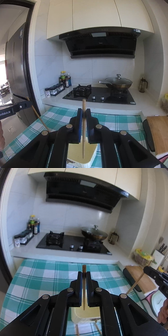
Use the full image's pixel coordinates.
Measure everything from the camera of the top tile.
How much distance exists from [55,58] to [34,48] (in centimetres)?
39.3

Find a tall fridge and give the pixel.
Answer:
(15,72)

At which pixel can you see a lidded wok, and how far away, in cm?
(118, 82), 72.0 cm

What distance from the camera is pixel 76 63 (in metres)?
1.19

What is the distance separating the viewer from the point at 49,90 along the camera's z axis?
87.9cm

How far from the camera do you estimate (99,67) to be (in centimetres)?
110.3

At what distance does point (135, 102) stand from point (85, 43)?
86.8 cm

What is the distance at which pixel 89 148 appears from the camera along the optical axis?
0.23m

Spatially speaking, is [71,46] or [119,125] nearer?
[119,125]

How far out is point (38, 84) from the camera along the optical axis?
0.78 metres

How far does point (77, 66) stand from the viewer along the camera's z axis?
1.21 metres

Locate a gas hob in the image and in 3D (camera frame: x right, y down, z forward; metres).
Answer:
(97,94), at (0.156, 0.117, 0.885)

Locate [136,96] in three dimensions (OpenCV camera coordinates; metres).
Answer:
(0.593, 0.132, 0.749)

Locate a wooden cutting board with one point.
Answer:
(162, 133)

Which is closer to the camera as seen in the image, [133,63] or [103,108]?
[103,108]

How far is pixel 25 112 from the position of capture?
1020mm

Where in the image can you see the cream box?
(77, 155)

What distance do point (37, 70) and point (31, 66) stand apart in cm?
9.8

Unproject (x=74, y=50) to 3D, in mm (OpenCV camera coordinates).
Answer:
(-125, -454, 1006)

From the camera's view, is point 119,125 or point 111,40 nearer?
point 119,125

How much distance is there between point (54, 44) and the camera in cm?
99.6

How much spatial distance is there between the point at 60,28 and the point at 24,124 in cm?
201.5
